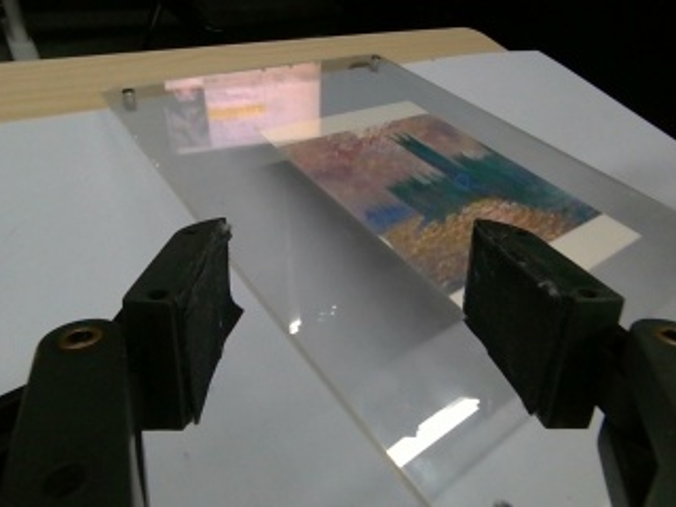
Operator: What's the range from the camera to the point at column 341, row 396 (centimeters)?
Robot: 20.9 cm
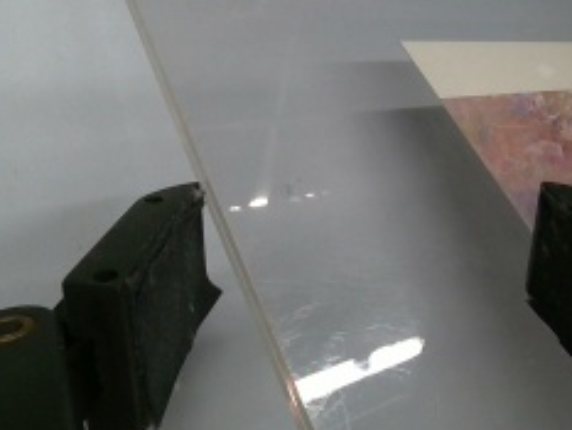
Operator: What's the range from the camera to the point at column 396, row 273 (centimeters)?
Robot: 14.3 cm
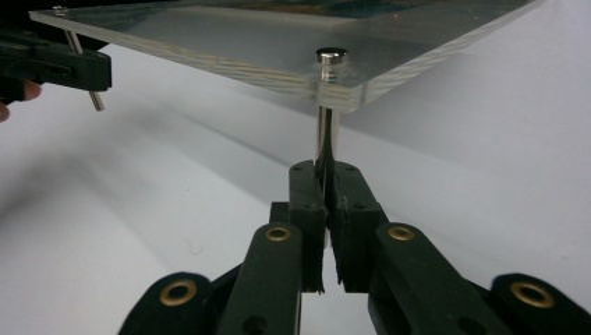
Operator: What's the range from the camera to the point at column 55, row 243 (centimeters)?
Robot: 23.0 cm
